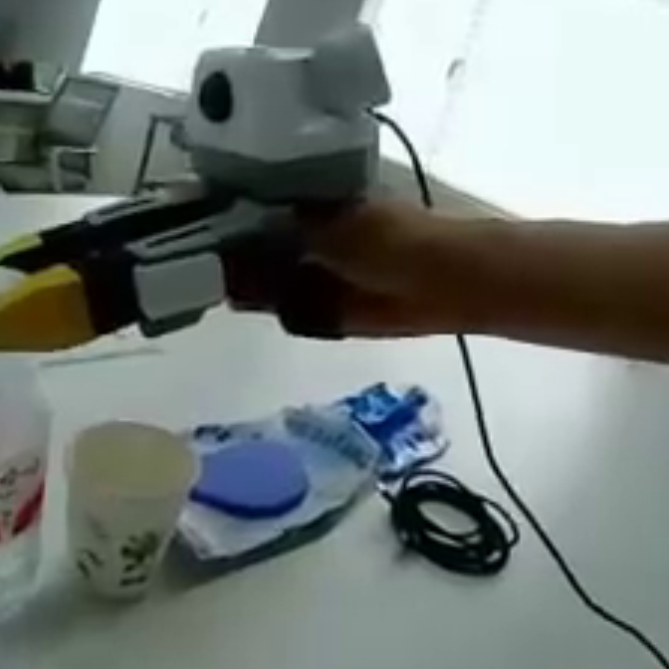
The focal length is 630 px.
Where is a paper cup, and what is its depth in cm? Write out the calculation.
Location: (132, 473)
Edge pixels: (84, 576), (148, 425)
Apparent span = sqrt((148 - 84)^2 + (576 - 425)^2) = 164 px
Physical span ≈ 9.0 cm
Distance = focal length * physical span / apparent span = 630 * 9.0 / 164 = 34.6 cm
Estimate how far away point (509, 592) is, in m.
0.45
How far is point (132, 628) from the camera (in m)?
0.32
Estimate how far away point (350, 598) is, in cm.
39.4
